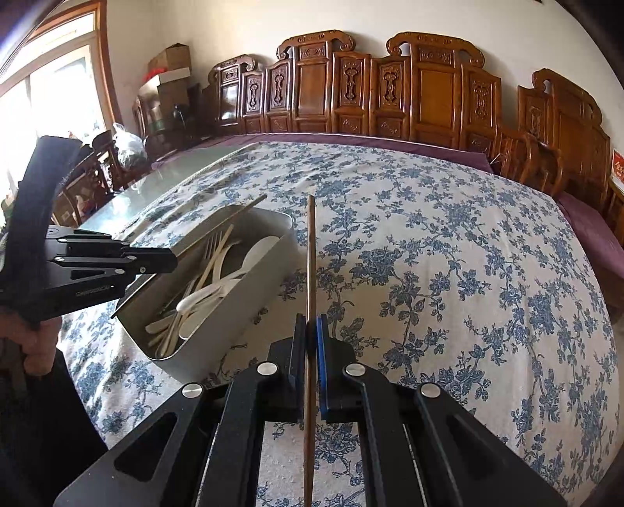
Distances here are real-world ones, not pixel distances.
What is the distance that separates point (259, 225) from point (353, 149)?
0.432 meters

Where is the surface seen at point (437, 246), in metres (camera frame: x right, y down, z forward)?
(0.169, -0.022, 0.289)

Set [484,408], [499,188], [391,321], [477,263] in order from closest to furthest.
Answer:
[484,408]
[391,321]
[477,263]
[499,188]

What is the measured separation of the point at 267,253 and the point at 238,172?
416 mm

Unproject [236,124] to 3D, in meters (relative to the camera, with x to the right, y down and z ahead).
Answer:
(-0.554, -1.039, 1.519)

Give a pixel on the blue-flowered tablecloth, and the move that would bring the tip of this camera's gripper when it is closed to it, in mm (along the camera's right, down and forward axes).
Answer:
(448,273), offset (164, -25, 125)

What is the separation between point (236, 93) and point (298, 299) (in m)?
1.812

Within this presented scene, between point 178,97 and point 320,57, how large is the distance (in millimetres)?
1247

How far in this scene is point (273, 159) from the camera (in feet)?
1.974

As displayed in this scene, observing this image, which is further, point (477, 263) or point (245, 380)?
point (477, 263)

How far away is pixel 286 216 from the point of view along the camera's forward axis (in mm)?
270

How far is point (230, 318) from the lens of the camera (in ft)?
0.657

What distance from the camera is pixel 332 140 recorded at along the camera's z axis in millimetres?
1093

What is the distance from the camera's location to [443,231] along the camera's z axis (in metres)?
0.310

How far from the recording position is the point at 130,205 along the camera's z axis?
1.791 feet

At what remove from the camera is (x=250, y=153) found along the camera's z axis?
25.26 inches

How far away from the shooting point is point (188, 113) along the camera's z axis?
146.9cm

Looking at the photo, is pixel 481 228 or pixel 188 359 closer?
pixel 188 359
